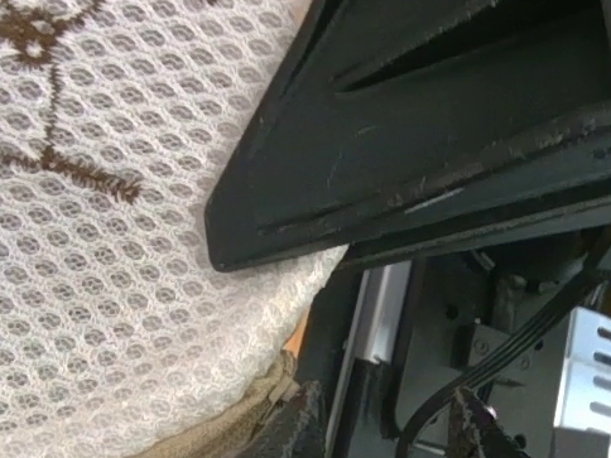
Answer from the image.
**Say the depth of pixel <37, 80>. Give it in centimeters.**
Pixel <37, 80> has a depth from the camera of 14.2 centimetres.

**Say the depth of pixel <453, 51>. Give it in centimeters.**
Pixel <453, 51> has a depth from the camera of 12.1 centimetres.

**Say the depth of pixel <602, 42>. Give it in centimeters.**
Pixel <602, 42> has a depth from the camera of 10.8 centimetres.

